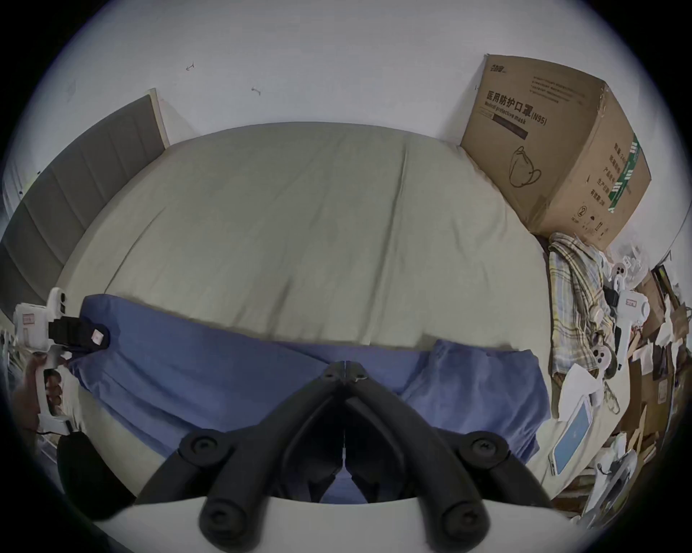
Tell me which of the point at (x=185, y=150) and the point at (x=388, y=272) is more distant from the lens.
Answer:
the point at (x=185, y=150)
Report the depth value at the point at (x=408, y=201). No need to be exact.
Answer:
around 37 centimetres
When you look at this photo, can you tell me which of the two, the point at (x=264, y=202) or the point at (x=243, y=366), is positioned farther away from the camera that took it?
Answer:
the point at (x=264, y=202)
depth of the point at (x=458, y=396)
No need to be exact.
Answer:
around 18 centimetres
Find the distance between the point at (x=216, y=136) and the camera. No need to be exact.
Answer:
around 63 centimetres
Tell me the distance between the point at (x=264, y=202) and the point at (x=408, y=201). No need to be exact.
Answer:
around 27 centimetres
Taking depth into account, what's the distance between the point at (x=458, y=396) and the point at (x=216, y=136)? No need to be exact.
Answer:
around 110 centimetres
